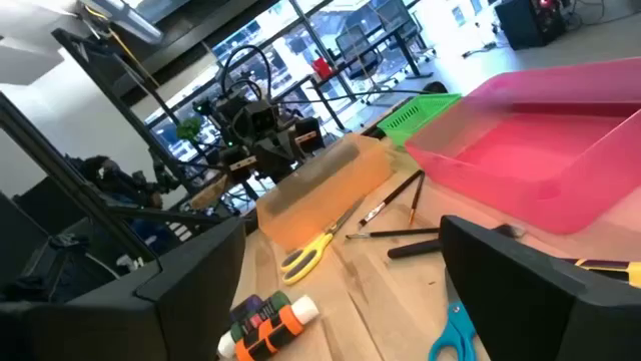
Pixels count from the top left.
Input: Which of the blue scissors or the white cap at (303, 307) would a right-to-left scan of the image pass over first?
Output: the blue scissors
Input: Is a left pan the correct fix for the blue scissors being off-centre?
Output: no
